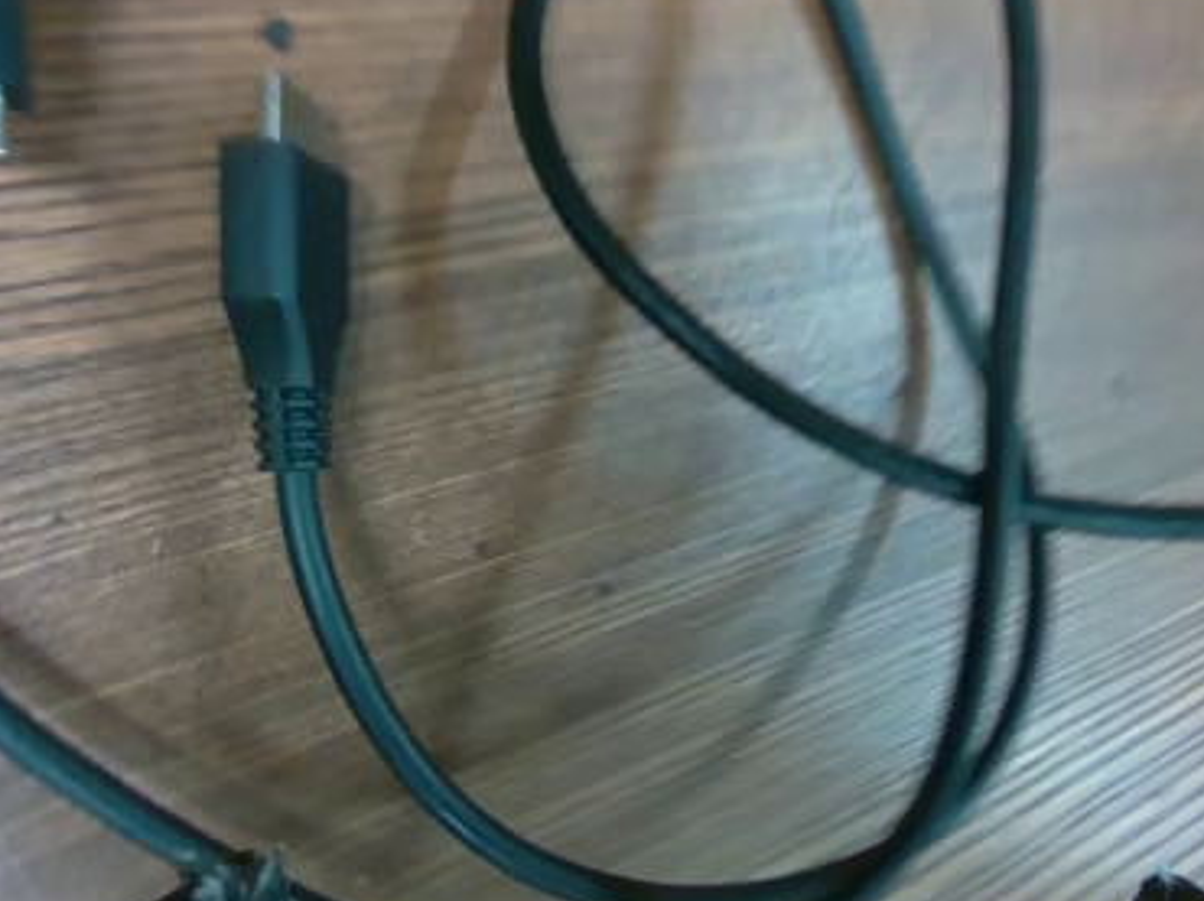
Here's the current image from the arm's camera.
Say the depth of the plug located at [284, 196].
13.6 cm
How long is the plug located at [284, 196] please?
5.6 cm
